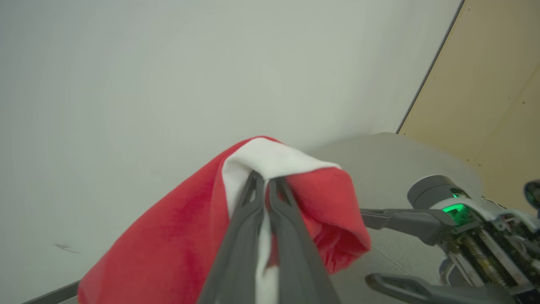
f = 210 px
If you measured from the camera, would the spot at (212,17) or the spot at (421,230) be closer?
[a] the spot at (421,230)
[b] the spot at (212,17)
a
Which one is farther, camera-wise: the spot at (329,122) or the spot at (301,15)?
[a] the spot at (301,15)
[b] the spot at (329,122)
b
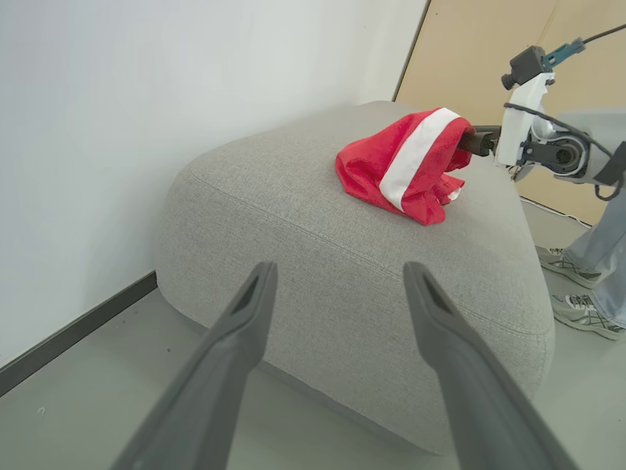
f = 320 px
If you measured from the camera, would the spot at (252,438) or the grey seat at (347,288) be closer?
[a] the grey seat at (347,288)
[b] the spot at (252,438)
a
Which one is farther, camera-wise: the spot at (486,175) or the spot at (315,72)?
[a] the spot at (486,175)
[b] the spot at (315,72)
b
